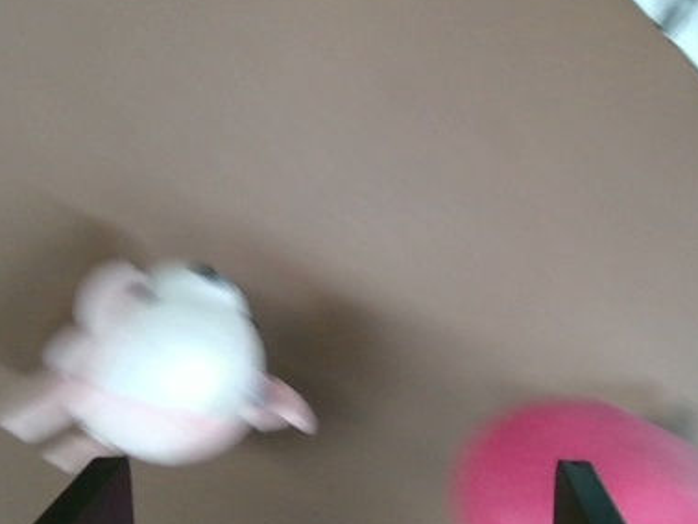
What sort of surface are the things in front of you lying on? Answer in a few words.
A plain brownish surface

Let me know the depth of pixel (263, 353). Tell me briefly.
Roughly 0.58 m from the viewpoint.

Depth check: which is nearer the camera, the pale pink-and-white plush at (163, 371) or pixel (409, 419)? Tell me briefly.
Going with the pale pink-and-white plush at (163, 371).

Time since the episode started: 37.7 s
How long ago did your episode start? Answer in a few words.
37.7 seconds ago

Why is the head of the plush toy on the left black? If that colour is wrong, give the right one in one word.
White

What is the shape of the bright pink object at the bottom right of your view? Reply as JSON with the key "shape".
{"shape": "rounded"}

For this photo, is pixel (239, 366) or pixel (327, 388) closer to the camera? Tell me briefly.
Going with pixel (239, 366).

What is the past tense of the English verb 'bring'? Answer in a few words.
It is 'brought'

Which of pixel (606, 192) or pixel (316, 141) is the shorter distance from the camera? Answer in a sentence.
Pixel (316, 141) is closer to the camera.

